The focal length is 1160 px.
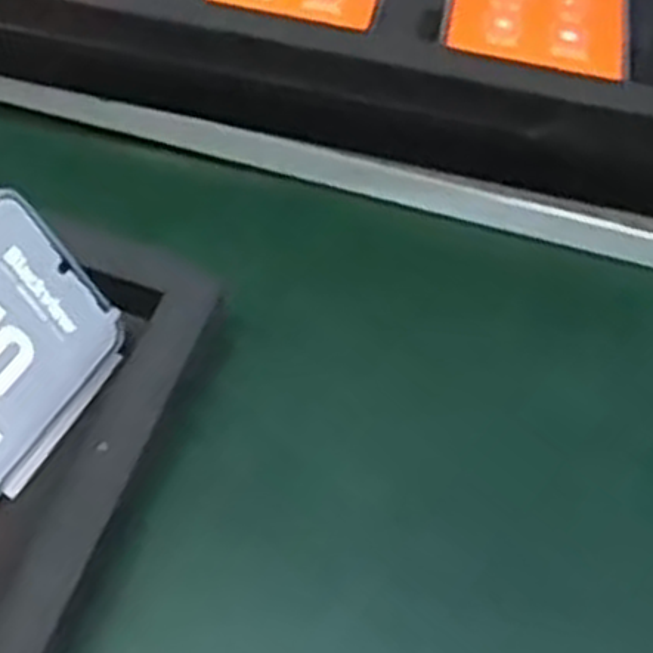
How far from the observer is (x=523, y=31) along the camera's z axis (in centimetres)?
50.4

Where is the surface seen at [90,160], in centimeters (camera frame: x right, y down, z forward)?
(-10.8, -7.6, 52.4)

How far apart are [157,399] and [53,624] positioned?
88mm

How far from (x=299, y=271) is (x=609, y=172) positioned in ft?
0.453

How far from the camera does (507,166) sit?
0.518 meters

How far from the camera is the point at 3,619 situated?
0.371m

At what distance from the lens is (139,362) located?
436 mm

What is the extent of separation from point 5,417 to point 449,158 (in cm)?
22.7

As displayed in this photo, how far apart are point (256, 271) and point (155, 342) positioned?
8.1 centimetres

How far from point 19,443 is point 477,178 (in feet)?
0.773

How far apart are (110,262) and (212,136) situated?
4.36 inches

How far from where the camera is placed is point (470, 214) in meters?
0.529

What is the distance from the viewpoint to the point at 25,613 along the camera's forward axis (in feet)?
1.223

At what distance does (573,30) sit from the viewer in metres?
0.506

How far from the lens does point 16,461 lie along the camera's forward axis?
1.369 ft

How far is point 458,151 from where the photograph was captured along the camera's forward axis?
1.687 feet

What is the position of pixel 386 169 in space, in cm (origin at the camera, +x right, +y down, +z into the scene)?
(2.7, -7.2, 52.9)

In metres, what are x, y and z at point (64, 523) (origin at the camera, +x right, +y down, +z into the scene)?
(-0.087, 0.065, 0.390)
